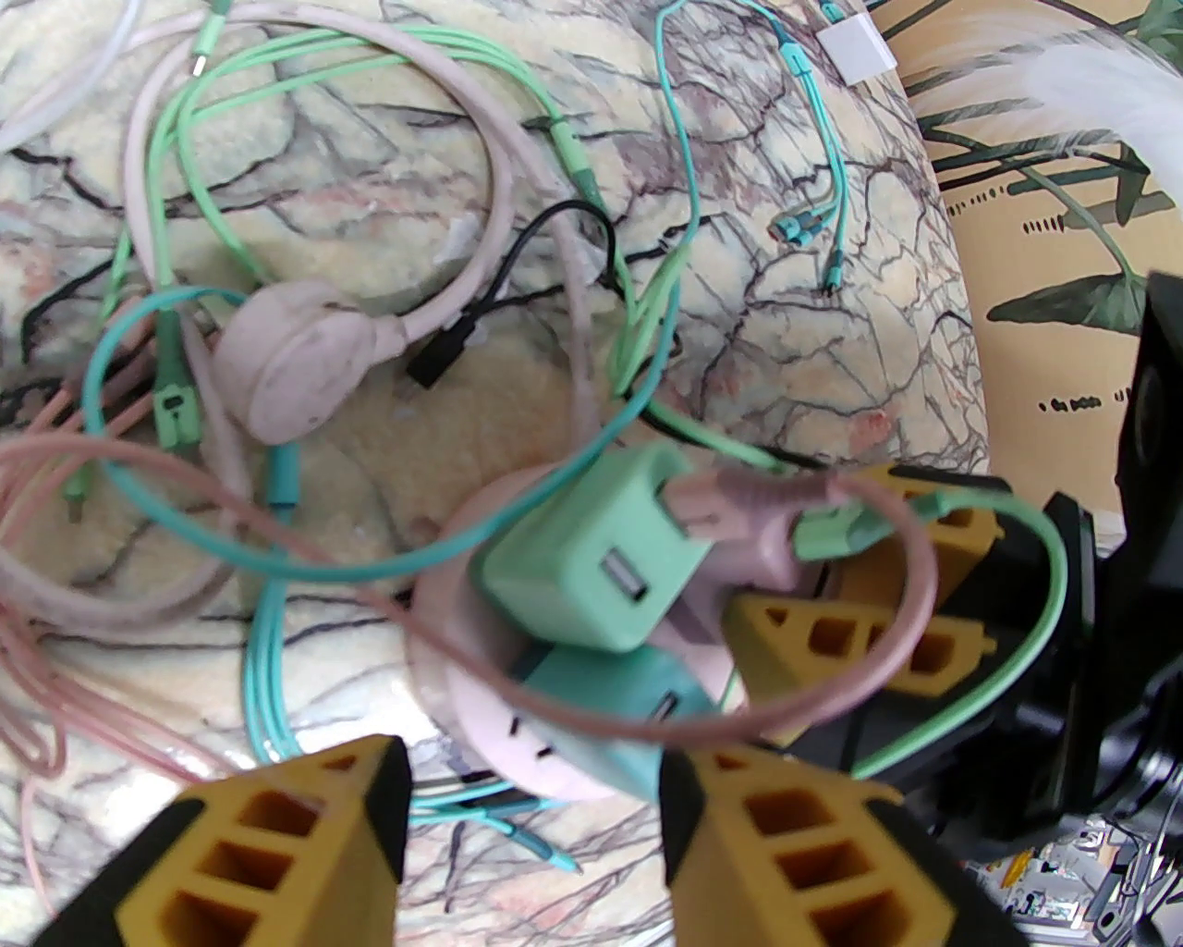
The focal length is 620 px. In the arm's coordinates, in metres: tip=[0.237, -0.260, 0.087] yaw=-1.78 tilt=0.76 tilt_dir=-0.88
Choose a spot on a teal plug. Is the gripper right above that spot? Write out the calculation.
Teal plug: pixel (589, 570)
Spot straight below the gripper: (355, 646)
Offset right in the picture ≈ 0.022 m
Offset up in the picture ≈ 0.027 m
Picture right, in the arm's axes = (cos(yaw), sin(yaw)) = (cos(-1.78), sin(-1.78)) = (-0.208, -0.978)
Picture up, in the arm's axes = (-sin(yaw), cos(yaw)) = (0.978, -0.208)
Move = offset right × picture right + offset up × picture up = 0.022 × (-0.208, -0.978) + 0.027 × (0.978, -0.208) = (0.022, -0.027) m
Goal = tip + move = (0.237, -0.260) + (0.022, -0.027) = (0.259, -0.287) m
Distance to move = √(0.022² + (-0.027)²) = 0.035 m
Lined up (within 0.02 m)? 0.035 ≥ 0.02, so no
